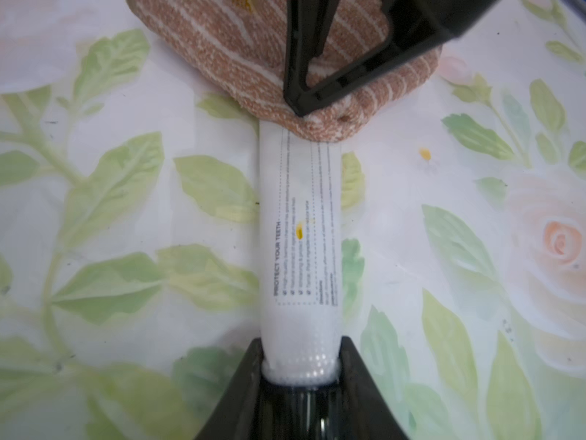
Euclidean the tube at pixel (300,164)–the striped orange-brown cloth at pixel (228,35): 78 mm
the tube physical width: 34 mm
max dimension of the tube: 100 mm
